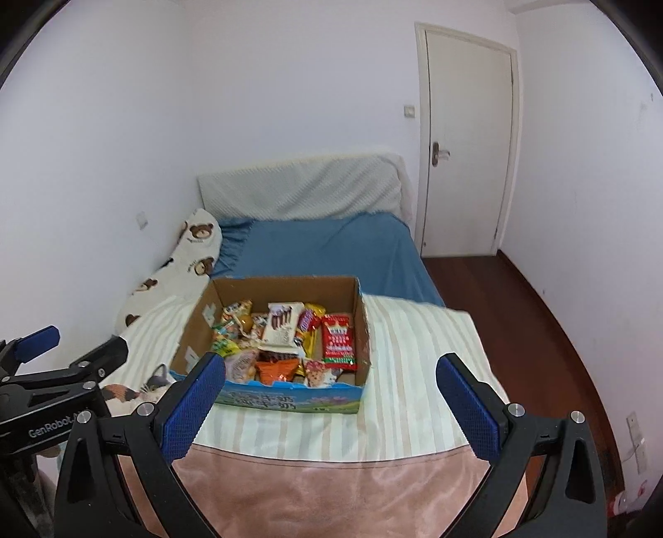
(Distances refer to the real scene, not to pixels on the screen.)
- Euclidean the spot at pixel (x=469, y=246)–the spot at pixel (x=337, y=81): 6 feet
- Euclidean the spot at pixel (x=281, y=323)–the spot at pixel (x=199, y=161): 6 feet
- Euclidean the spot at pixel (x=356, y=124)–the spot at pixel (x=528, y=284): 6 feet
